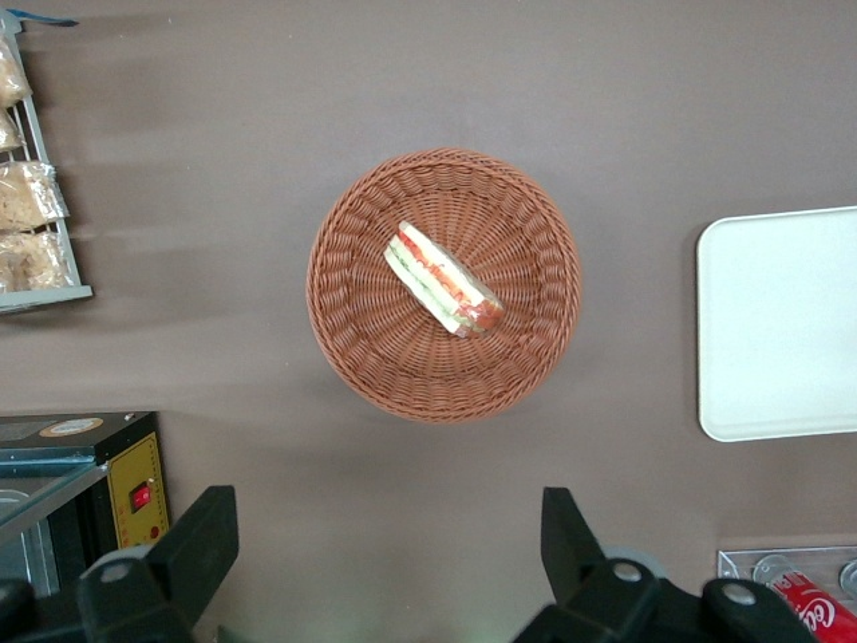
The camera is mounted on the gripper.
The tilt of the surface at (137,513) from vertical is 1 deg.
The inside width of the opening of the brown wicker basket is 27.6 cm.
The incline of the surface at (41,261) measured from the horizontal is 15 deg.
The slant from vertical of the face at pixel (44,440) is 1 deg.
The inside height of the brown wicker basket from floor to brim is 5.0 cm.
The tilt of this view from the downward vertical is 8 deg.
